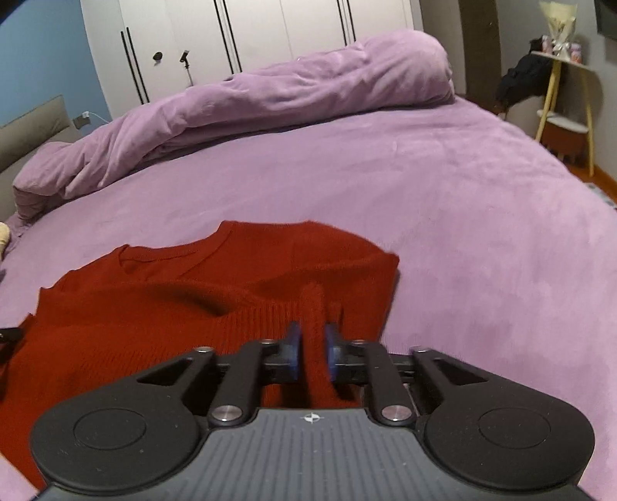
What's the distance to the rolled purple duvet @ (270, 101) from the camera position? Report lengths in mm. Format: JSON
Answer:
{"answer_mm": 580}
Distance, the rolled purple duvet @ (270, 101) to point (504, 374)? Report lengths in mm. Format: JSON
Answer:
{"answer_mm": 655}
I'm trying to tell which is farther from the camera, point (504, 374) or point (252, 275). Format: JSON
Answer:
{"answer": "point (252, 275)"}
